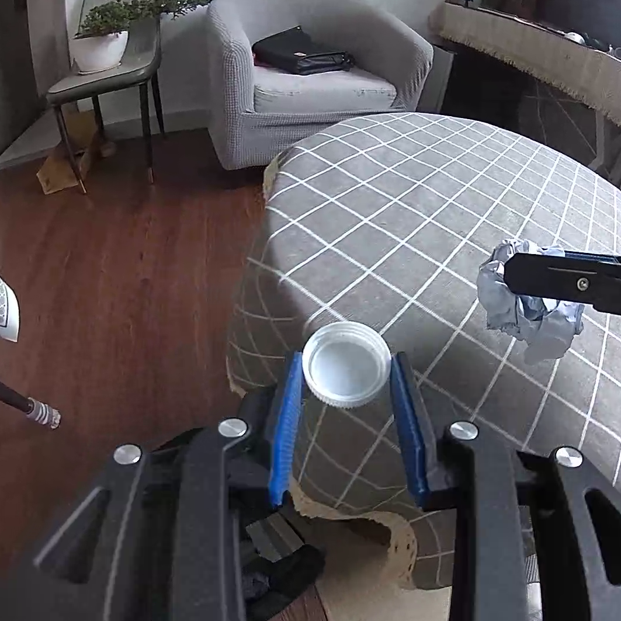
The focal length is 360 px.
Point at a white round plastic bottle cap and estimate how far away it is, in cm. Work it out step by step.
Pixel: (347, 358)
Opposite edges: (346, 322), (346, 407)
Span in the image = 407 - 322 = 85 px
Real span ≈ 3.0 cm
Distance from the camera = focal length × real span / span in the image = 360 × 3.0 / 85 = 12.7 cm
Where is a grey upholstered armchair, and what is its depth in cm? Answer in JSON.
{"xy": [262, 108], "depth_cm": 94.7}
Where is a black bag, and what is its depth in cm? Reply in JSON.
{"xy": [291, 50], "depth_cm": 110.4}
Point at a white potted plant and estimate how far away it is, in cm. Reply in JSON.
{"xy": [97, 48], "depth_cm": 82.7}
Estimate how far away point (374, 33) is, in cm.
110.1
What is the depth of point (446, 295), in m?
0.215
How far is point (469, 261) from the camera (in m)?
0.241
